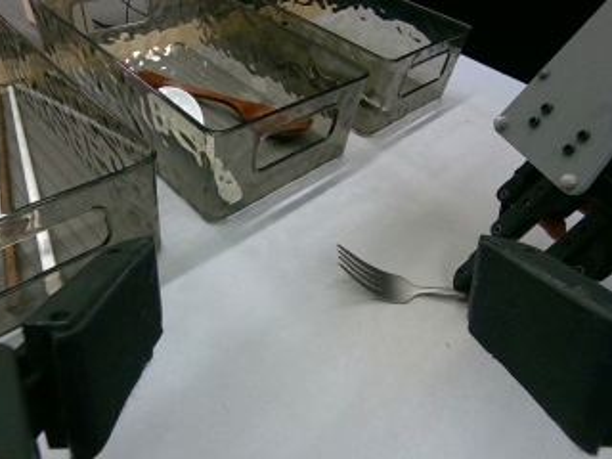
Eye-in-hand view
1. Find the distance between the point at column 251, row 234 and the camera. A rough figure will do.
11 in
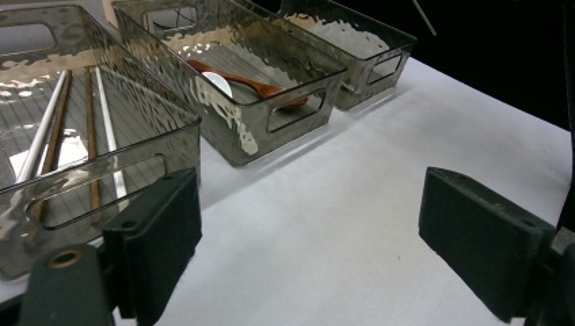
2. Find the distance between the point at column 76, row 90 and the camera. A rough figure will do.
13 in
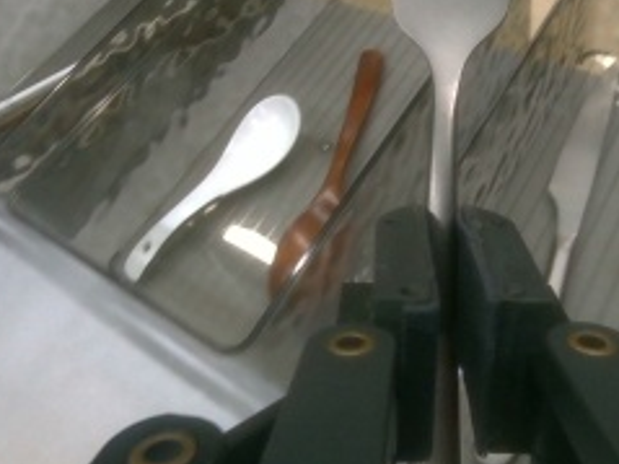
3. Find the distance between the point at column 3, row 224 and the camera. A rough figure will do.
15 in
